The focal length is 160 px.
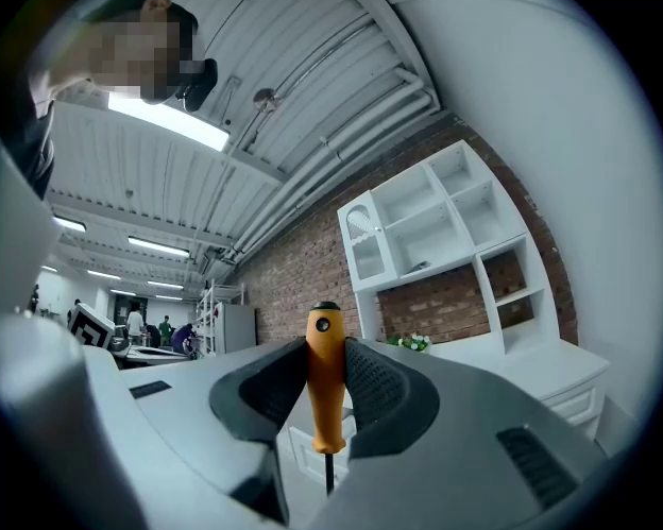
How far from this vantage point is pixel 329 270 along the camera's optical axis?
1.588 metres

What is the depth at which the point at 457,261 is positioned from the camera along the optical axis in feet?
2.329

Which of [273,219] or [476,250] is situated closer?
[476,250]

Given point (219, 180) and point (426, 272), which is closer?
point (426, 272)

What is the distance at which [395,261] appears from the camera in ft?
2.974

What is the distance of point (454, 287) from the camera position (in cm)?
87.9

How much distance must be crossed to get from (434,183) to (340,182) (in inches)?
44.71

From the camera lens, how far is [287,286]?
6.600 ft

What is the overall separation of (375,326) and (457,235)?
0.790 meters

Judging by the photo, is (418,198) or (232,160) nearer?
(418,198)

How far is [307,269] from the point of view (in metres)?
1.809

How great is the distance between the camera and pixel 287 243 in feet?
7.164

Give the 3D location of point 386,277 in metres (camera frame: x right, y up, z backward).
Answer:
(0.309, -0.073, -0.877)

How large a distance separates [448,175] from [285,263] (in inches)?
79.14

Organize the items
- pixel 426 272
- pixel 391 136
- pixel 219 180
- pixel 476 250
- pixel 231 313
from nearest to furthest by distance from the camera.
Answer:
pixel 476 250, pixel 426 272, pixel 391 136, pixel 219 180, pixel 231 313

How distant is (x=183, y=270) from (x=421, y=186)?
5.218 meters

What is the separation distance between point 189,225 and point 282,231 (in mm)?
1806

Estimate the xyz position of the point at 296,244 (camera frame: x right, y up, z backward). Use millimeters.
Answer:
(-446, 261, -2023)

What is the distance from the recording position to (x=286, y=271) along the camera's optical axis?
2087 mm

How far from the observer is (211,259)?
9.837 feet

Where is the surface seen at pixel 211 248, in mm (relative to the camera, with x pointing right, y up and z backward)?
(-2641, 364, -3032)

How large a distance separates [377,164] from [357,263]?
1.109m

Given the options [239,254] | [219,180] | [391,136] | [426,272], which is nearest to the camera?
[426,272]
